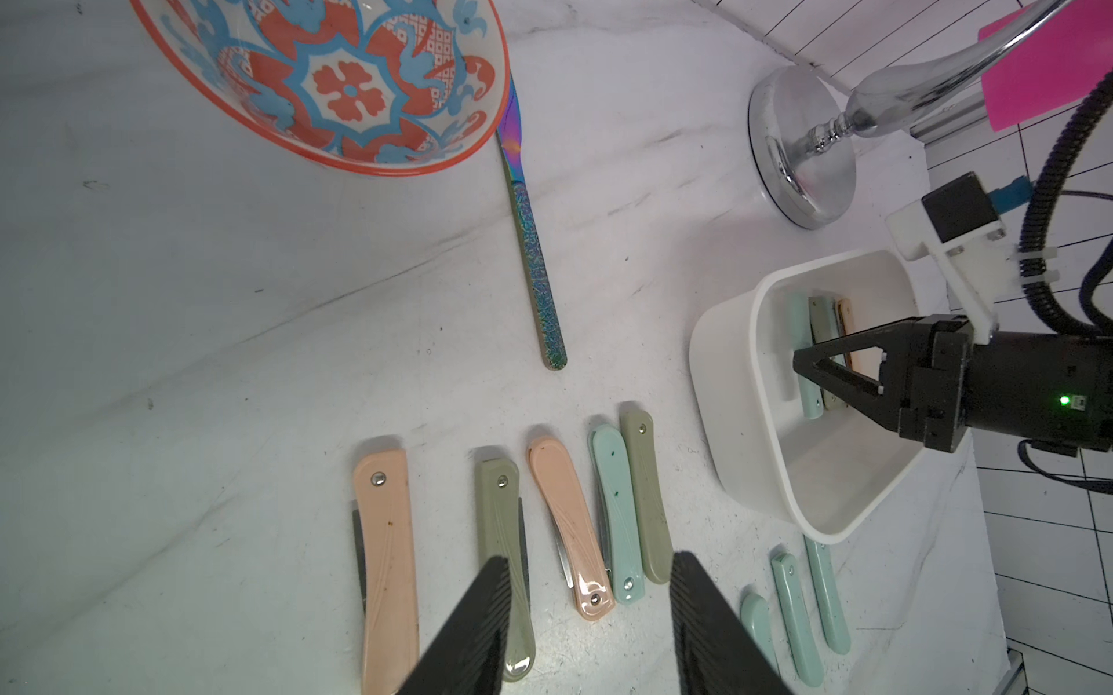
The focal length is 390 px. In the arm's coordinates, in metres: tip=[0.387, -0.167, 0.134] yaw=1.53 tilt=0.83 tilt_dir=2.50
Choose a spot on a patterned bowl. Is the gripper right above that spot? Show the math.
Patterned bowl: pixel (373, 85)
Going straight down, the gripper lands at: (576, 570)
Error right in the image ≈ -0.052 m
Error up in the image ≈ 0.185 m
Image right, in the arm's axes = (cos(yaw), sin(yaw)) = (cos(1.53), sin(1.53)) = (0.041, 0.999)
Image up, in the arm's axes = (-sin(yaw), cos(yaw)) = (-0.999, 0.041)
Move = error right × image right + error up × image up = -0.052 × (0.041, 0.999) + 0.185 × (-0.999, 0.041) = (-0.187, -0.044) m
New position = tip + move = (0.387, -0.167) + (-0.187, -0.044) = (0.200, -0.211) m
Length of the move = √((-0.187)² + (-0.044)²) = 0.192 m
Lined up (within 0.02 m)? 0.192 ≥ 0.02, so no
